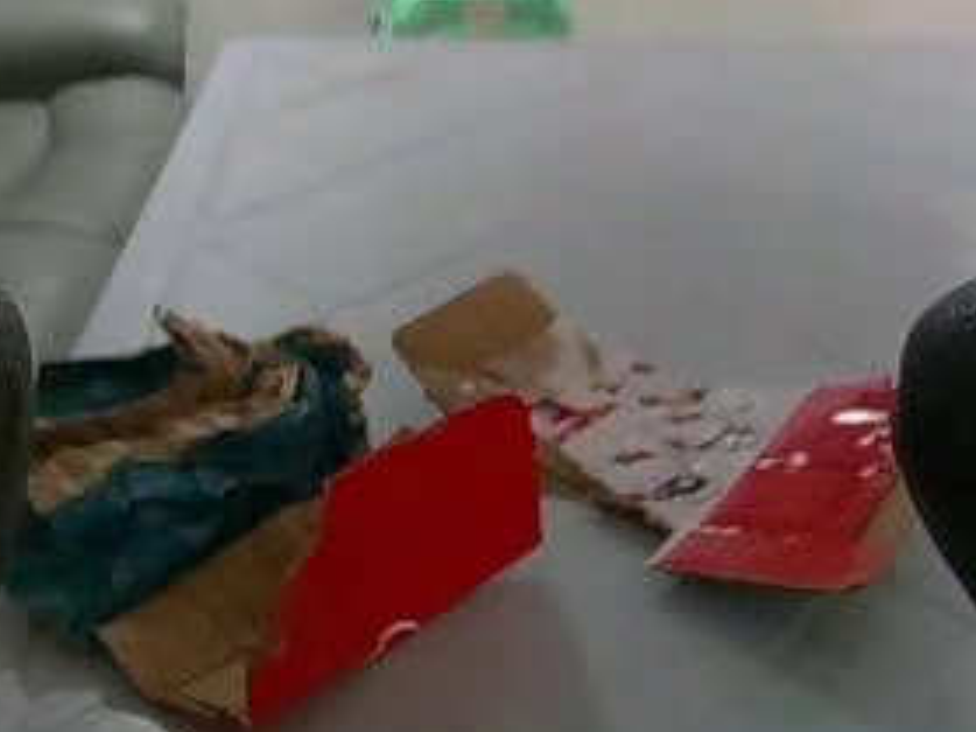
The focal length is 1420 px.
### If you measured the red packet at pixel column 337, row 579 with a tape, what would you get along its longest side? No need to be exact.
about 114 mm

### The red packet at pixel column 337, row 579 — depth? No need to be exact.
about 338 mm

